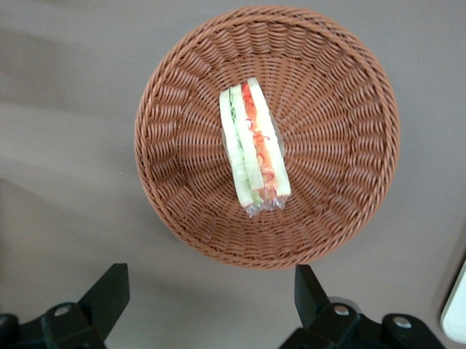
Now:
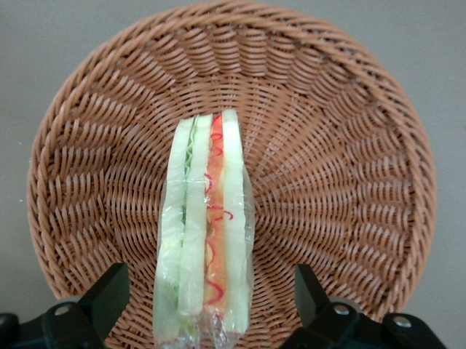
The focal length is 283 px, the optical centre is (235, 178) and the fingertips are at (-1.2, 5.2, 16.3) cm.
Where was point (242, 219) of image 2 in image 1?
[275, 139]
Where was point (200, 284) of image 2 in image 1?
[260, 174]
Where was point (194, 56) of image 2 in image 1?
[222, 48]
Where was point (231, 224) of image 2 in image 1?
[269, 142]
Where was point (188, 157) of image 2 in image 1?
[232, 112]
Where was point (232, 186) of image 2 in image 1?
[265, 122]
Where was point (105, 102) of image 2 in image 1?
[171, 91]
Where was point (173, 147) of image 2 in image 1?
[221, 109]
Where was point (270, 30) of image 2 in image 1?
[269, 21]
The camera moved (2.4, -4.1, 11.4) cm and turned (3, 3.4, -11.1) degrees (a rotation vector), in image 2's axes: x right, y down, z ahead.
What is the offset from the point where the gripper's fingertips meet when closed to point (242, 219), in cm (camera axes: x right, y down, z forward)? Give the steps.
Same point in image 1: (275, 139)
Lens distortion: small
Without the rotation = (275, 139) rotated by (-3, -3.4, 11.1) degrees = (263, 161)
Parallax in y = 161 - 219 = -58 px
Pixels from centre = 161 - 178 = -17 px
Depth = (focal length * move down - pixels from centre * move ahead) / parallax = (283 * (-4.1) - (-17) * 11.4) / (-58) = (-1160.3 - (-193.8)) / (-58) = -966.5 / (-58) = 16.7 cm
Right of the camera = (x - centre x) * depth / focal length = (242 - 235) * 16.7 / 283 = 0.4 cm
Down from the camera = (y - centre y) * depth / focal length = (219 - 178) * 16.7 / 283 = 2.4 cm
From the fingertips = (right, down, depth) - fingertips = (0.4, 2.4, 16.7) - (-1.2, 5.2, 16.3) = (1.6, -2.8, 0.4) cm
Between the fingers? no
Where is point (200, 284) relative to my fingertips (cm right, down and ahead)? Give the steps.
Same point in image 1: (260, 174)
Lens distortion: small
Without the rotation = (260, 174) rotated by (-3, -3.4, 11.1) degrees = (242, 192)
Parallax in y = 192 - 284 = -92 px
Pixels from centre = 192 - 178 = 14 px
Depth = (focal length * move down - pixels from centre * move ahead) / parallax = (283 * (-4.1) - 14 * 11.4) / (-92) = (-1160.3 - 159.6) / (-92) = -1319.9 / (-92) = 14.3 cm
Right of the camera = (x - centre x) * depth / focal length = (200 - 235) * 14.3 / 283 = -1.8 cm
Down from the camera = (y - centre y) * depth / focal length = (284 - 178) * 14.3 / 283 = 5.4 cm
From the fingertips = (right, down, depth) - fingertips = (-1.8, 5.4, 14.3) - (-1.2, 5.2, 16.3) = (-0.6, 0.2, -2.0) cm
Between the fingers? yes
